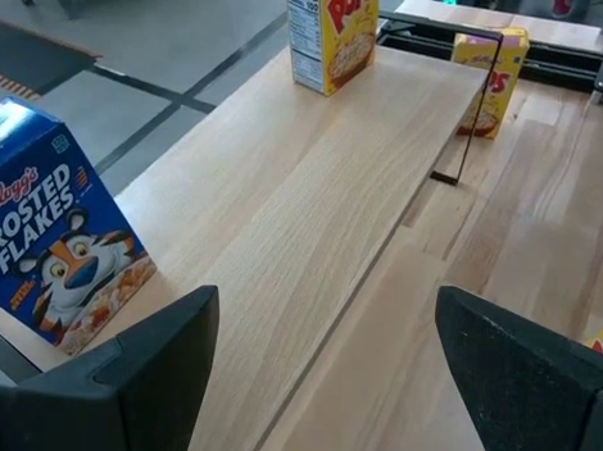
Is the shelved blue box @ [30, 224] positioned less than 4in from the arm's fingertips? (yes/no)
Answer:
No
